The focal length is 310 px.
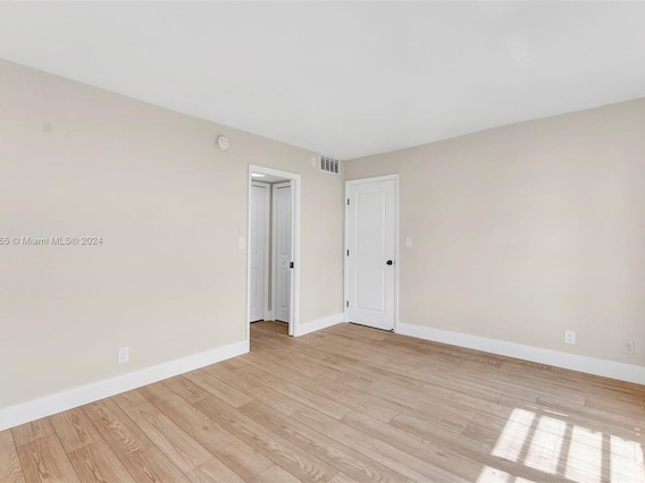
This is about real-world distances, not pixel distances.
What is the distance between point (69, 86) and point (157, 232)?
132cm

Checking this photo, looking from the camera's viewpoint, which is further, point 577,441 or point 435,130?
point 435,130

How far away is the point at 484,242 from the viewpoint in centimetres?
367

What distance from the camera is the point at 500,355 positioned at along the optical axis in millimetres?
3510

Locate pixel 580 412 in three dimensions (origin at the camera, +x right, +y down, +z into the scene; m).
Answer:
(1.98, 1.31, 2.37)

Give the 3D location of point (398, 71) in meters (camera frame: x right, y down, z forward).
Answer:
(0.58, -1.31, 2.37)

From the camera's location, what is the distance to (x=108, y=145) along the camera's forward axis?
2.60 meters

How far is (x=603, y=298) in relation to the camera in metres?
2.96

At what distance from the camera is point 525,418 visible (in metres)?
2.28

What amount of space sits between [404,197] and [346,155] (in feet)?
3.74

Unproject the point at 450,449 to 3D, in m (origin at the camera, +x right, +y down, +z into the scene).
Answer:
(0.81, 1.32, 1.94)

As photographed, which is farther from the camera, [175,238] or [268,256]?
[268,256]

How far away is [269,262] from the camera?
5.15m

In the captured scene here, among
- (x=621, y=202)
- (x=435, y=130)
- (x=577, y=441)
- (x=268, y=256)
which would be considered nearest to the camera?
(x=577, y=441)

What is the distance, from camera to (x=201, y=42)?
2007 mm

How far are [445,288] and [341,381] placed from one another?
6.31ft

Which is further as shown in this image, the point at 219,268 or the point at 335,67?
the point at 219,268

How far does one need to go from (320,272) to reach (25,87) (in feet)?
11.8

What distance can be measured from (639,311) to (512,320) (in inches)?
40.3

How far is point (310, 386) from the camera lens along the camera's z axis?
9.16 feet

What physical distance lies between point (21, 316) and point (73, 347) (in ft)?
1.37

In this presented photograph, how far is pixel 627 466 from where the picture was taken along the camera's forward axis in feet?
5.93

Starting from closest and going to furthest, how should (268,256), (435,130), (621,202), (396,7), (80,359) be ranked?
1. (396,7)
2. (80,359)
3. (621,202)
4. (435,130)
5. (268,256)
